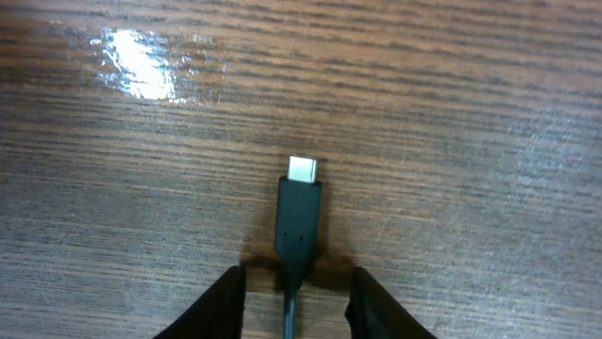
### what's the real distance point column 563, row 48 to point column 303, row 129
That's roughly 7.0 centimetres.

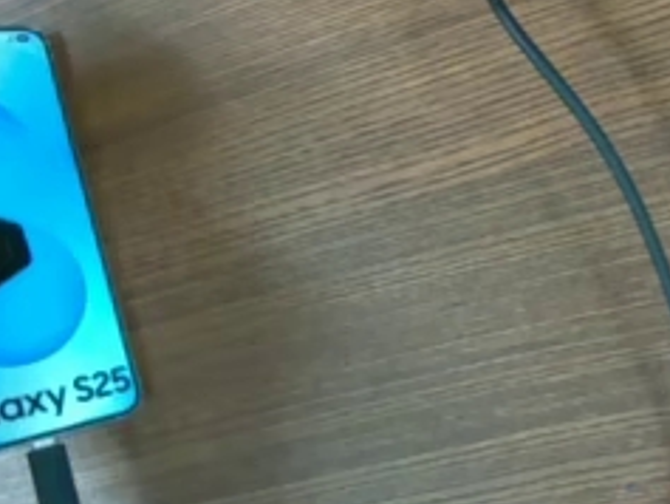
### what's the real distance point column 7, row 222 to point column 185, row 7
That's roughly 10.1 centimetres.

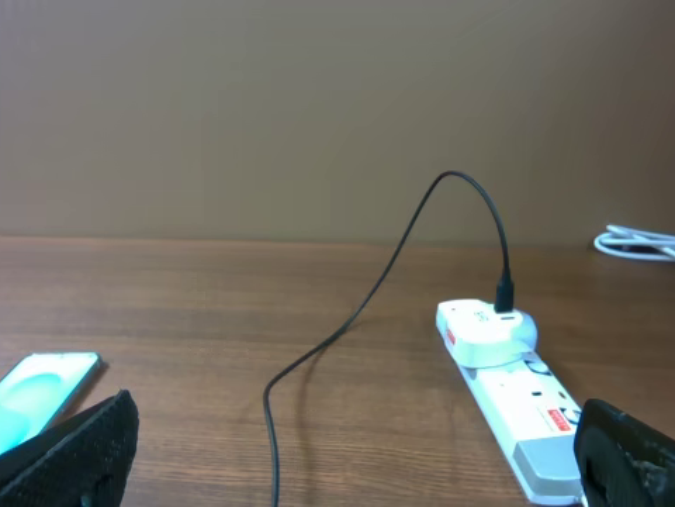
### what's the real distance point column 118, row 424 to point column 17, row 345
That's roughly 43.8 centimetres.

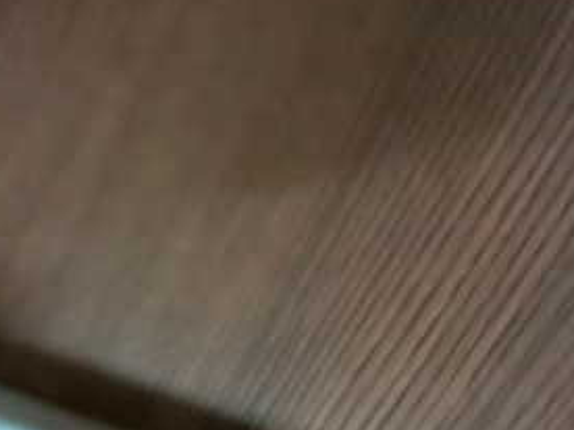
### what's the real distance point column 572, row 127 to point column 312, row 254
That's roughly 6.2 centimetres.

